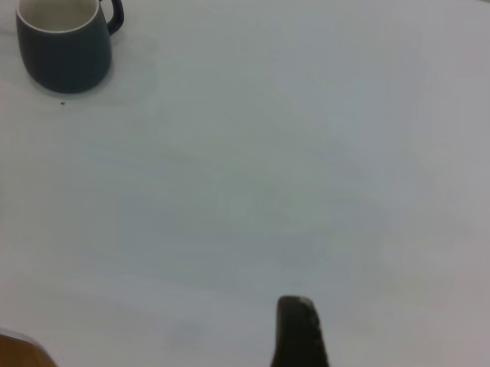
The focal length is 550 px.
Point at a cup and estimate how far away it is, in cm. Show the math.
Location: (64, 32)
Endpoints: (17, 27), (110, 43)
Size in pixels = sqrt((110 - 17)**2 + (43 - 27)**2) = 94 px
Real size ~ 9.3 cm
Depth = focal length * real size / size in pixels = 550 * 9.3 / 94 = 54.4 cm
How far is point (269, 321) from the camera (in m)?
0.479
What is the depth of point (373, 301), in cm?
49.3
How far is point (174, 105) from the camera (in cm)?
59.8
